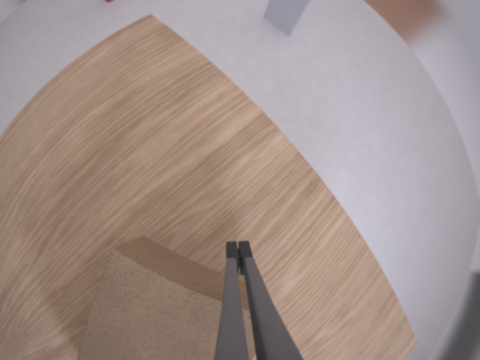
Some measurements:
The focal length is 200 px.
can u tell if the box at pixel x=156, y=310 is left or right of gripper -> My answer: left.
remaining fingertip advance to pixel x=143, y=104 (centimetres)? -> About 11.6 centimeters.
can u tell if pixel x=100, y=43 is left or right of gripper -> Left, judging by the image.
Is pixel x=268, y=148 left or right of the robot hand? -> I'd say right.
